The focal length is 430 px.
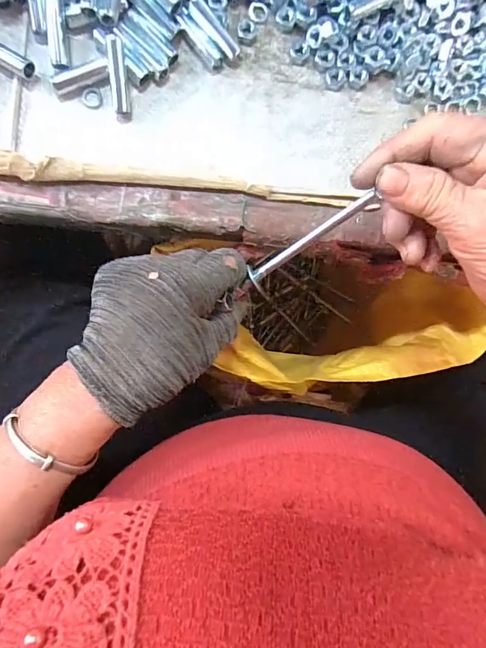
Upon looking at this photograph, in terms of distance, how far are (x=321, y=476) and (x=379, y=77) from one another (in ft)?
0.926

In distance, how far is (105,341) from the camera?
25.2cm

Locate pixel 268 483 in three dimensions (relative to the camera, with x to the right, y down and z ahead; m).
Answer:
(0.016, 0.100, 0.265)

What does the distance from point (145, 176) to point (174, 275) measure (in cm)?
9.1

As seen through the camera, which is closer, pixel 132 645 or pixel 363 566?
pixel 132 645

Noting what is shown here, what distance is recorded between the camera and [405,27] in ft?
1.009

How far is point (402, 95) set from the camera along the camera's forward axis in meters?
0.318

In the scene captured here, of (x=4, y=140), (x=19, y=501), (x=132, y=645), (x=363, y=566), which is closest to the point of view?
(x=132, y=645)

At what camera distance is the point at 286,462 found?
276mm

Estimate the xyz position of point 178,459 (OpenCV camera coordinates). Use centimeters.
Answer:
(-4.5, 9.4, 29.4)

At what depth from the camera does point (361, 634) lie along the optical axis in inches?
6.60

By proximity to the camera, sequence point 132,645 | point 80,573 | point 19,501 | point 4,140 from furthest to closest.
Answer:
point 4,140, point 19,501, point 80,573, point 132,645

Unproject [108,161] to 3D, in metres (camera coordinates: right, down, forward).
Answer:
(-0.091, -0.110, 0.291)

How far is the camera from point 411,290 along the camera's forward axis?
0.518m

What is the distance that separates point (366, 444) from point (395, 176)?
0.175 m

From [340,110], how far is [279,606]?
12.10 inches

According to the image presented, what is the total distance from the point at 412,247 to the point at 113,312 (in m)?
0.179

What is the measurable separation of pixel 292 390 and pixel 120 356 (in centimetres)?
16.8

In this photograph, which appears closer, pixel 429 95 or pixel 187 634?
pixel 187 634

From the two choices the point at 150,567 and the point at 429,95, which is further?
the point at 429,95

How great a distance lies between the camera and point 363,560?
8.08 inches

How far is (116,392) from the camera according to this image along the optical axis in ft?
0.816

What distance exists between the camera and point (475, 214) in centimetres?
21.2
